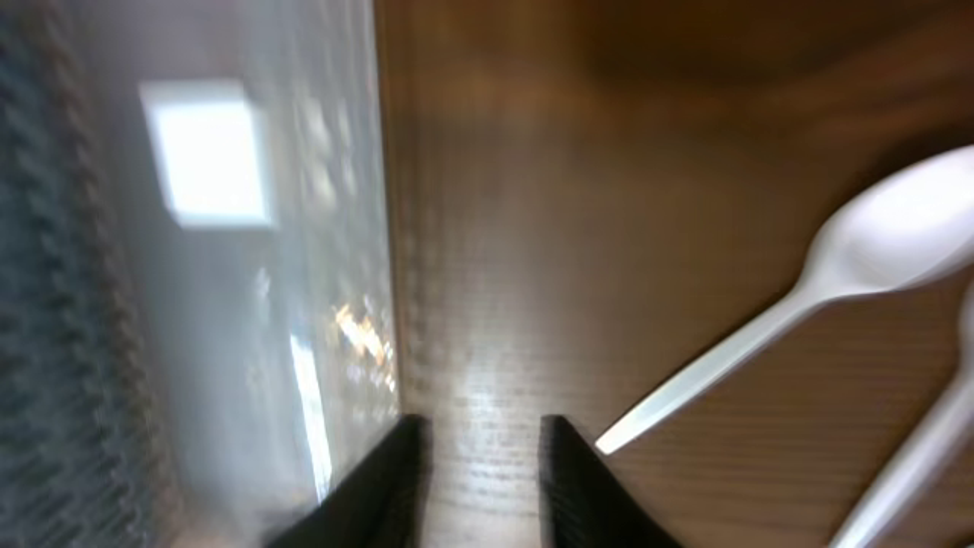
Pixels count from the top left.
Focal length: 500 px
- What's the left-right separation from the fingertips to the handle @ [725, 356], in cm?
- right: 9.6 centimetres
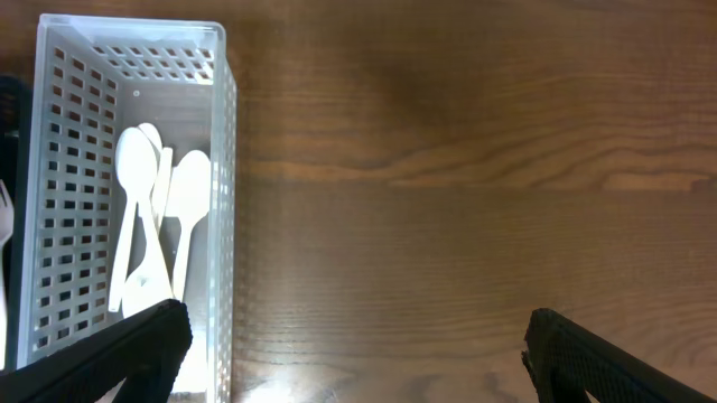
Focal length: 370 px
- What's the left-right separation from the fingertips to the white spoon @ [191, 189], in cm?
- left: 15.0 centimetres
